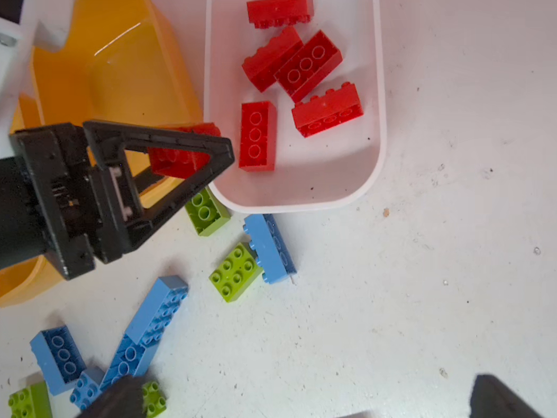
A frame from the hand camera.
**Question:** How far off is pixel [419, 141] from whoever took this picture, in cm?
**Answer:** 32.5 centimeters, roughly.

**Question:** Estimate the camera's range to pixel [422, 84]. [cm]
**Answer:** Roughly 32.9 centimeters.

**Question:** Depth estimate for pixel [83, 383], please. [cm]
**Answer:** Pixel [83, 383] sits about 39.9 centimeters away.

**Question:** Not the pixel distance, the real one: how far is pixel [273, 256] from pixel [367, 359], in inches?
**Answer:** Somewhere around 4.8 inches.

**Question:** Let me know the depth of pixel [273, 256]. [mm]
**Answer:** 331 millimeters from the camera.

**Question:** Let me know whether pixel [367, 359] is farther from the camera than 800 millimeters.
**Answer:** no

